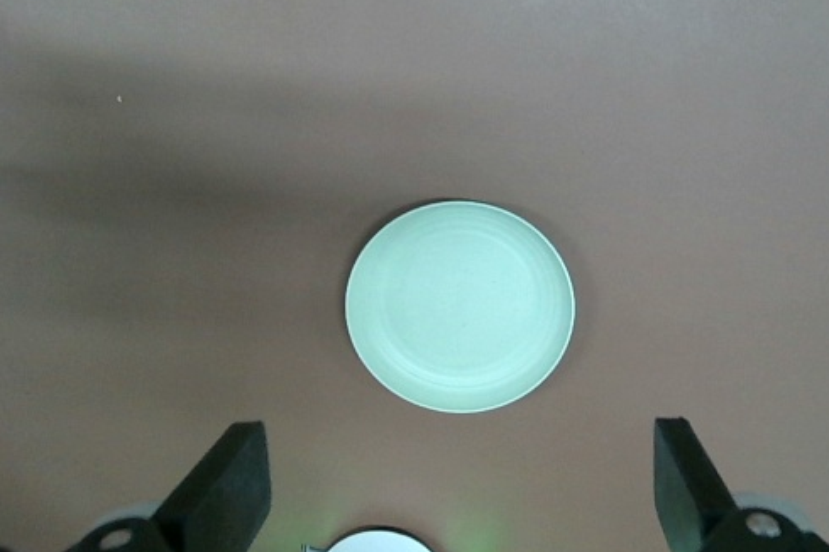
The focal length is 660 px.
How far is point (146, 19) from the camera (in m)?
0.592
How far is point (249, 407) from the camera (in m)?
0.693
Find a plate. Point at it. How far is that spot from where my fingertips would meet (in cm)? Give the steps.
Where the fingertips would meet: at (461, 430), depth ≈ 16.4 cm
Plate: at (461, 300), depth ≈ 65.5 cm
Forward = object depth − fingertip depth = 65.5 − 16.4 = 49.1 cm
Right of the fingertips ≈ -3.3 cm
Down from the fingertips ≈ 4.8 cm
Total distance = √(forward² + right² + down²) = √(49.1² + (-3.3)² + 4.8²) = 49.4 cm
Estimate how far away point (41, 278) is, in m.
0.655
